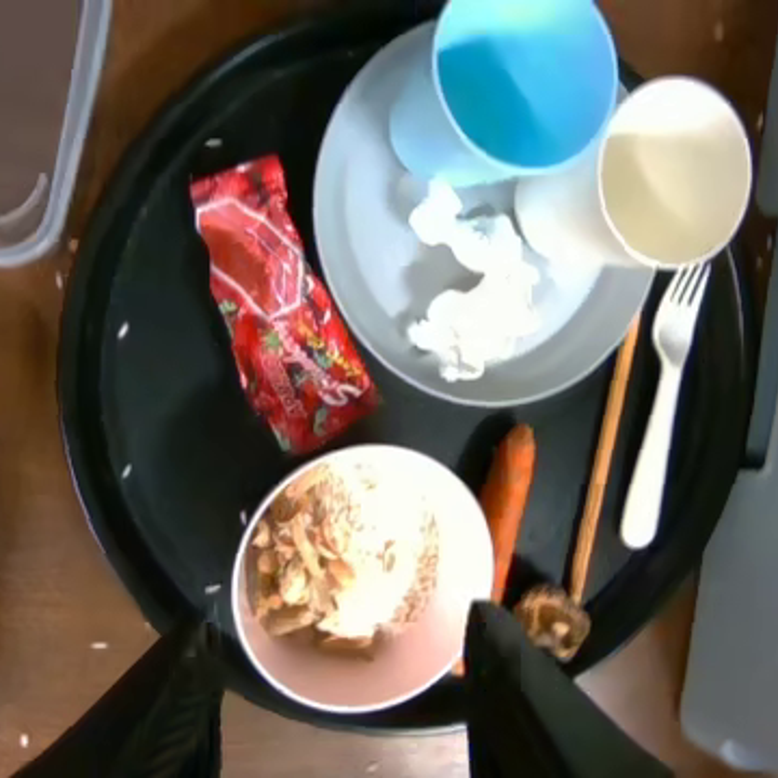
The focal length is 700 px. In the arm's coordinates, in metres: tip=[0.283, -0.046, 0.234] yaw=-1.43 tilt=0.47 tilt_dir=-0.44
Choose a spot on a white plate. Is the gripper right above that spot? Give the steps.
White plate: pixel (387, 273)
Where the gripper would land: (206, 428)
Offset right in the image ≈ 0.086 m
Offset up in the image ≈ 0.076 m
Image right, in the arm's axes = (cos(yaw), sin(yaw)) = (cos(-1.43), sin(-1.43)) = (0.140, -0.990)
Image up, in the arm's axes = (-sin(yaw), cos(yaw)) = (0.990, 0.140)
Move = offset right × image right + offset up × image up = 0.086 × (0.140, -0.990) + 0.076 × (0.990, 0.140) = (0.087, -0.074) m
Goal = tip + move = (0.283, -0.046) + (0.087, -0.074) = (0.370, -0.120) m
Distance to move = √(0.087² + (-0.074)²) = 0.114 m
Lined up (within 0.02 m)? 0.114 ≥ 0.02, so no
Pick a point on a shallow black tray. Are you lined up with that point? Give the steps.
Shallow black tray: pixel (178, 461)
Where the gripper would land: (206, 428)
Offset right in the image ≈ -0.013 m
Offset up in the image ≈ -0.014 m
Image right, in the arm's axes = (cos(yaw), sin(yaw)) = (cos(-1.43), sin(-1.43)) = (0.140, -0.990)
Image up, in the arm's axes = (-sin(yaw), cos(yaw)) = (0.990, 0.140)
Move = offset right × image right + offset up × image up = -0.013 × (0.140, -0.990) + (-0.014) × (0.990, 0.140) = (-0.016, 0.011) m
Goal = tip + move = (0.283, -0.046) + (-0.016, 0.011) = (0.267, -0.035) m
Distance to move = √((-0.016)² + 0.011²) = 0.019 m
Lined up (within 0.02 m)? 0.019 < 0.02, so yes
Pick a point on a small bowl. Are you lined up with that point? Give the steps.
Small bowl: pixel (340, 683)
Where the gripper would land: (206, 428)
Offset right in the image ≈ 0.056 m
Offset up in the image ≈ -0.112 m
Image right, in the arm's axes = (cos(yaw), sin(yaw)) = (cos(-1.43), sin(-1.43)) = (0.140, -0.990)
Image up, in the arm's axes = (-sin(yaw), cos(yaw)) = (0.990, 0.140)
Move = offset right × image right + offset up × image up = 0.056 × (0.140, -0.990) + (-0.112) × (0.990, 0.140) = (-0.103, -0.071) m
Goal = tip + move = (0.283, -0.046) + (-0.103, -0.071) = (0.180, -0.117) m
Distance to move = √((-0.103)² + (-0.071)²) = 0.125 m
Lined up (within 0.02 m)? 0.125 ≥ 0.02, so no
